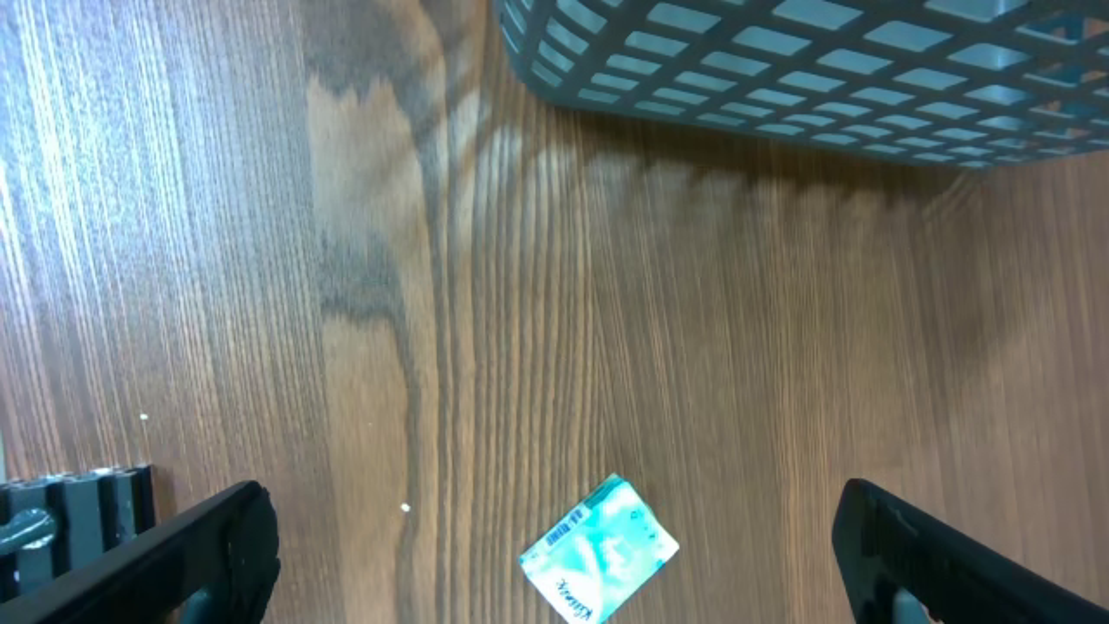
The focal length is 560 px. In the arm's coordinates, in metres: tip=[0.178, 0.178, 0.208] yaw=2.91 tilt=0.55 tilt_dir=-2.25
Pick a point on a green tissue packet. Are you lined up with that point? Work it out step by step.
Green tissue packet: at (596, 546)
Going straight down, the gripper lands at: (449, 385)
Error right in the picture ≈ 0.079 m
Error up in the picture ≈ -0.087 m
Picture right, in the arm's axes = (cos(yaw), sin(yaw)) = (cos(2.91), sin(2.91)) = (-0.973, 0.230)
Picture up, in the arm's axes = (-sin(yaw), cos(yaw)) = (-0.230, -0.973)
Move = error right · picture right + error up · picture up = 0.079 · (-0.973, 0.230) + (-0.087) · (-0.230, -0.973) = (-0.057, 0.103) m
Target = tip + move = (0.178, 0.178) + (-0.057, 0.103) = (0.121, 0.281) m
Distance to move = √((-0.057)² + 0.103²) = 0.118 m
Lined up (within 0.02 m)? 0.118 ≥ 0.02, so no
